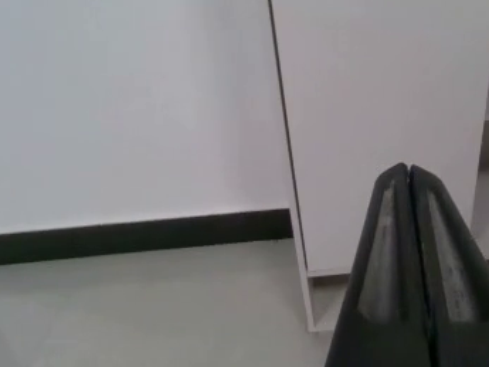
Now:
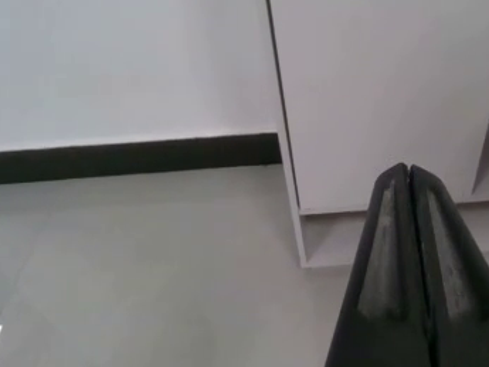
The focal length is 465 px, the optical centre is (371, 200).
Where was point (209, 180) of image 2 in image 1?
[224, 253]
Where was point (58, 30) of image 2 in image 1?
[101, 121]
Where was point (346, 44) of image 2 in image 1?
[348, 120]
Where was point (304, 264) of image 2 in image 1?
[311, 328]
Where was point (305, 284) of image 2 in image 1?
[314, 346]
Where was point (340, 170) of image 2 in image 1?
[346, 233]
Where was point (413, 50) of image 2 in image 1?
[405, 124]
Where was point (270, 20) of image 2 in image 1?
[284, 102]
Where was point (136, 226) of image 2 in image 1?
[155, 296]
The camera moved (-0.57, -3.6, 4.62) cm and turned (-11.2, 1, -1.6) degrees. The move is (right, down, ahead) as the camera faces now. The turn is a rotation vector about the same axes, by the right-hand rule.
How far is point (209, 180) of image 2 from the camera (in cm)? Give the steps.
Same point in image 1: (224, 253)
Lens distortion: small
With the camera's turn undone = (224, 253) rotated by (11.2, -1, 1.6) degrees = (215, 158)
Parallax in y = 158 - 180 = -22 px
Pixels from centre = 158 - 200 = -42 px
Depth = (focal length * move down - pixels from centre * move ahead) / parallax = (465 * (-3.6) - (-42) * 4.62) / (-22) = (-1674 - (-194.04)) / (-22) = -1479.96 / (-22) = 67.3 cm
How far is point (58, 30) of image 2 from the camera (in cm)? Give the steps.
Same point in image 1: (101, 121)
Lens distortion: small
With the camera's turn undone = (101, 121) rotated by (11.2, -1, 1.6) degrees = (78, 13)
Parallax in x = 78 - 58 = 20 px
Pixels from centre = 78 - 371 = -293 px
Depth = (focal length * move right - pixels from centre * move ahead) / parallax = (465 * (-0.57) - (-293) * 4.62) / 20 = (-265.05 - (-1353.66)) / 20 = 1088.61 / 20 = 54.4 cm
